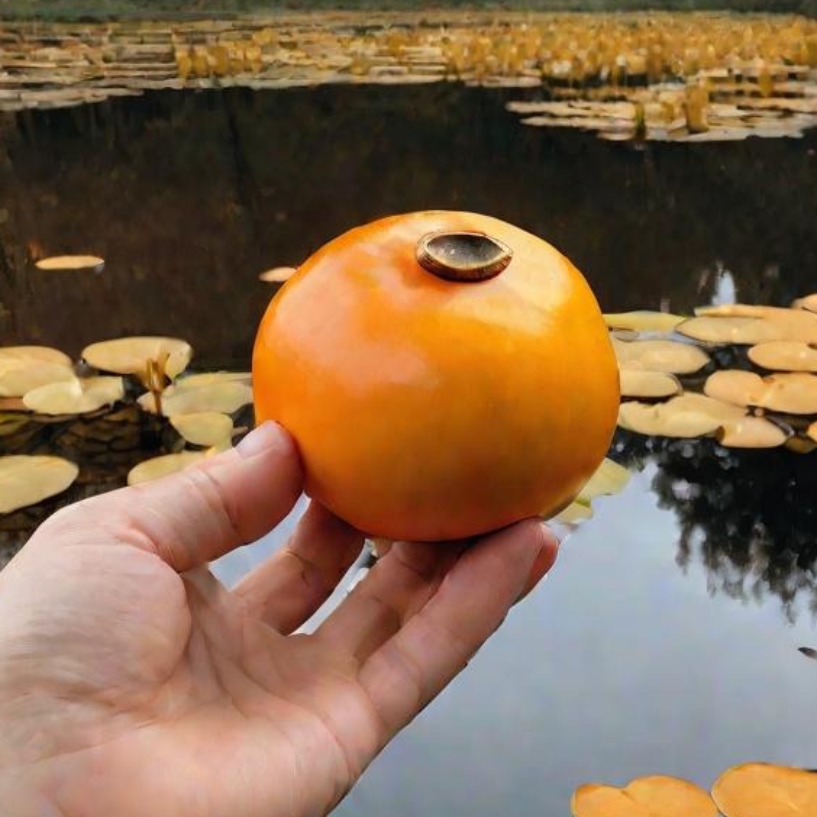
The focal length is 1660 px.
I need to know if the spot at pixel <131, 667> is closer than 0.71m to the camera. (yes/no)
yes
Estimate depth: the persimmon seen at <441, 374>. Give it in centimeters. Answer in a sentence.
In camera coordinates, the persimmon seen at <441, 374> has a depth of 34.3cm.
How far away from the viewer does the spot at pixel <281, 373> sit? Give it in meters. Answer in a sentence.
From the viewpoint of this photo, the spot at pixel <281, 373> is 0.365m away.
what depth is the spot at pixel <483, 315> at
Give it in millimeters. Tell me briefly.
The spot at pixel <483, 315> is at a depth of 348mm.
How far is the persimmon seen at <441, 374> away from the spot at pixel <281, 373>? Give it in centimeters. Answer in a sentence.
Measured in 3D, the distance from the persimmon seen at <441, 374> to the spot at pixel <281, 373> is 4.0cm.
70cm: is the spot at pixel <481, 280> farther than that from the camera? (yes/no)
no
